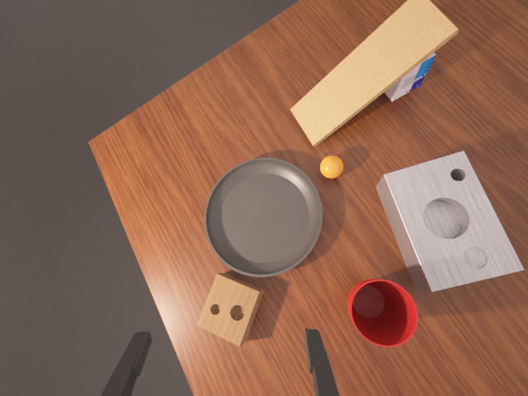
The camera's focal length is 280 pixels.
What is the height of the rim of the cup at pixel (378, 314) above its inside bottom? About 8 cm.
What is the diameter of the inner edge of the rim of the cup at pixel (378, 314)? About 5 cm.
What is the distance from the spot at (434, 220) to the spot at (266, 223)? About 19 cm.
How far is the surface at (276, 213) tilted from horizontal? About 0 deg.
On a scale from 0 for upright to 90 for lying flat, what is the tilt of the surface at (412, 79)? About 0 deg.
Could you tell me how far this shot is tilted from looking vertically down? About 18 deg.
